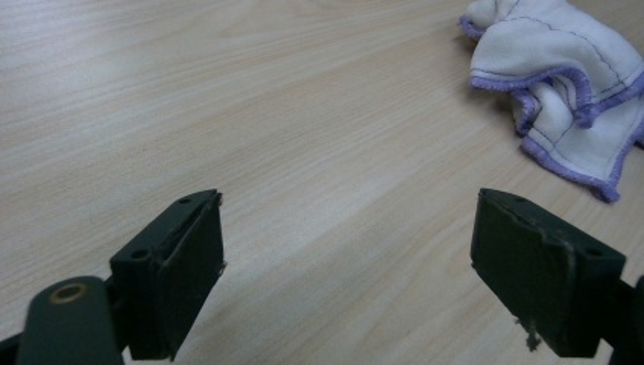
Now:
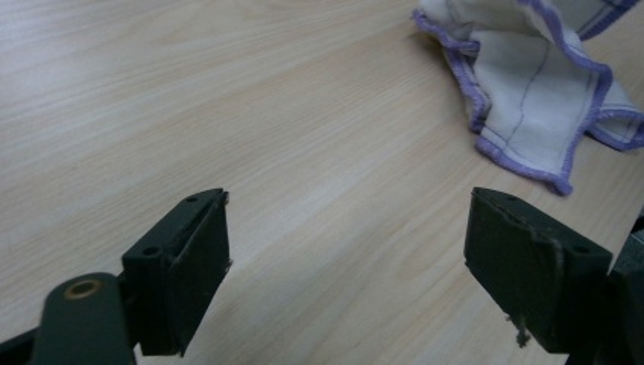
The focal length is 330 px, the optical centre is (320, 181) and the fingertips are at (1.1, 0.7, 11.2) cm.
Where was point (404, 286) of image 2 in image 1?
[438, 289]
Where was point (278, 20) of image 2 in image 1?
[329, 19]
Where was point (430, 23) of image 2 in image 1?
[477, 29]
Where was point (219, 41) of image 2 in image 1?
[270, 38]
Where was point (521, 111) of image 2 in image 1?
[572, 114]
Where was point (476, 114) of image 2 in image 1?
[525, 118]
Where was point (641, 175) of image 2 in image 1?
out of view
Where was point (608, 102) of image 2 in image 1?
out of view
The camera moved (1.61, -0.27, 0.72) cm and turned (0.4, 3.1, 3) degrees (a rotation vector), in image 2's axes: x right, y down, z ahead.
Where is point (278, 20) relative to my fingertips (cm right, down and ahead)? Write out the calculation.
Match in image 1: (329, 19)
Lens distortion: small
With the camera's turn undone = (329, 19) rotated by (-0.4, -3.1, -3) degrees = (303, 22)
Shift in x = 303 - 278 = 25 px
Pixels from centre = 303 - 320 = -17 px
Depth = (focal length * move right - pixels from centre * move ahead) / shift = (330 * 1.61 - (-17) * 0.72) / 25 = (531.3 - (-12.24)) / 25 = 543.54 / 25 = 21.7 cm
Right of the camera = (x - centre x) * depth / focal length = (278 - 320) * 21.7 / 330 = -2.8 cm
Down from the camera = (y - centre y) * depth / focal length = (20 - 181) * 21.7 / 330 = -10.6 cm
Offset = (right, down, depth) - fingertips = (-2.8, -10.6, 21.7) - (1.1, 0.7, 11.2) = (-3.9, -11.3, 10.5) cm
Between the fingers? no
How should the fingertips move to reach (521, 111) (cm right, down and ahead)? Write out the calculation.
Match in image 1: (572, 114)
Lens distortion: small
With the camera's turn undone = (572, 114) rotated by (-0.4, -3.1, -3) degrees = (541, 107)
Shift in x = 541 - 521 = 20 px
Pixels from centre = 541 - 320 = 221 px
Depth = (focal length * move right - pixels from centre * move ahead) / shift = (330 * 1.61 - 221 * 0.72) / 20 = (531.3 - 159.12) / 20 = 372.18 / 20 = 18.6 cm
Right of the camera: about 11.5 cm
Down from the camera: about -4.0 cm
Offset = (right, down, depth) - fingertips = (11.5, -4.0, 18.6) - (1.1, 0.7, 11.2) = (10.4, -4.7, 7.4) cm
Between the fingers? no
